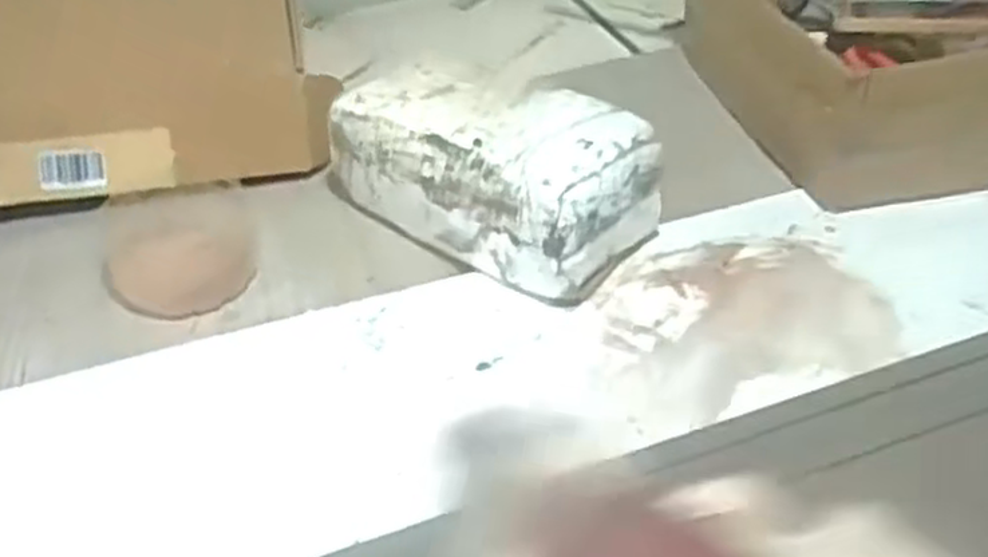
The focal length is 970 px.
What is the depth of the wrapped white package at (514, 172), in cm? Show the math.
Opposite edges: (330, 115), (659, 224)
True span ≈ 25.9 cm
Span in the image = sqrt((659 - 330)^2 + (224 - 115)^2) = 347 px
Distance = focal length * true span / span in the image = 970 * 25.9 / 347 = 72.4 cm
